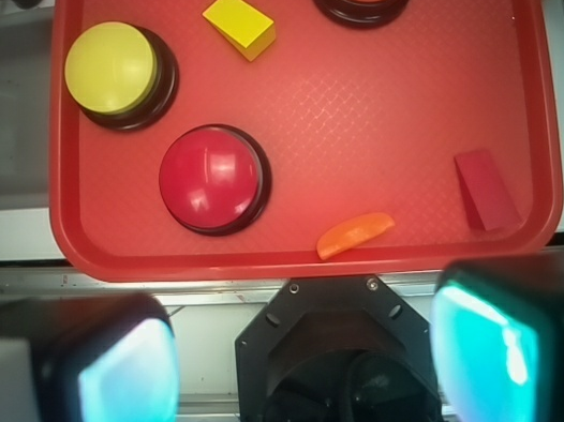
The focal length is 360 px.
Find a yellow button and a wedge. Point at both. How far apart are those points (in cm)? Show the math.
Yellow button: pixel (113, 69), depth ≈ 26.5 cm
Wedge: pixel (241, 25), depth ≈ 28.5 cm
Difference across the image ≈ 10.5 cm
Depth difference = 28.5 − 26.5 = 2.0 cm
Total distance = √(difference across the image² + depth difference²) = √(10.5² + 2.0²) = 10.7 cm
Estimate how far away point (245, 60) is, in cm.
29.9
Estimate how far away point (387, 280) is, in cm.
29.1
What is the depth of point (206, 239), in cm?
29.2
